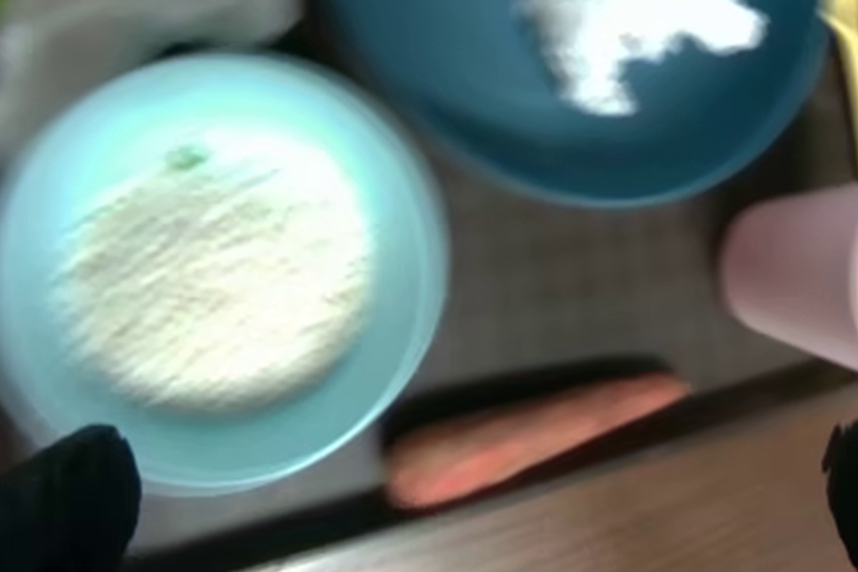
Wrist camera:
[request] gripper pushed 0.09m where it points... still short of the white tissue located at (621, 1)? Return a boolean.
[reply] true
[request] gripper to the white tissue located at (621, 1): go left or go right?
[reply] right
